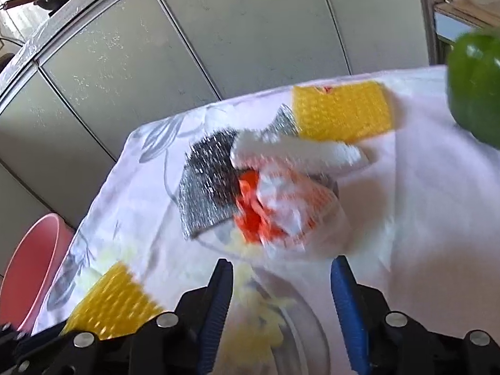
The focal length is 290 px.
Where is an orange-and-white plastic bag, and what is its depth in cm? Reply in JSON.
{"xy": [289, 212], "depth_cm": 16.0}
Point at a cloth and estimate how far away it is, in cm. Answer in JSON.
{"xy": [470, 236], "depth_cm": 15.0}
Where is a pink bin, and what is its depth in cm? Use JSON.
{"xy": [39, 253], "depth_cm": 39.5}
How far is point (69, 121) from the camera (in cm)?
69.2
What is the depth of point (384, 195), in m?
0.19
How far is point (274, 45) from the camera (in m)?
0.73
